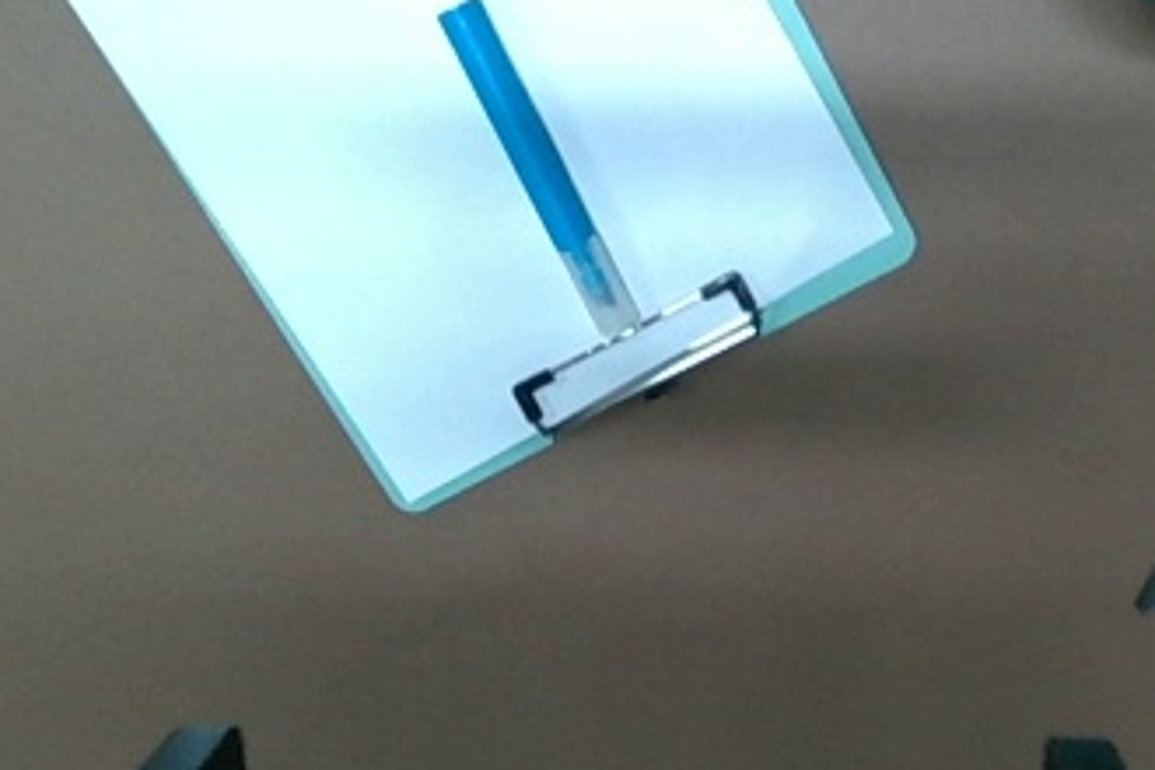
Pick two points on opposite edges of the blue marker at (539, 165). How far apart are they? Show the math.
True span ≈ 13.1 cm
Edge pixels: (458, 4), (623, 332)
Apparent span = √((623 − 458)² + (332 − 4)²) = 367 px
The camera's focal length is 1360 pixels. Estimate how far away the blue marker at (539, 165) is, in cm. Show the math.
Distance = focal length × true span ÷ apparent span = 1360 × 13.1 ÷ 367 = 48.5 cm
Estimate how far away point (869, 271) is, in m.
0.500
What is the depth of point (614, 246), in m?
0.496
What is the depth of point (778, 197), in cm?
49.2
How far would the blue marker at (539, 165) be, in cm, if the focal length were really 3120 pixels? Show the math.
Distance = focal length × true span ÷ apparent span = 3120 × 13.1 ÷ 367 = 111.4 cm
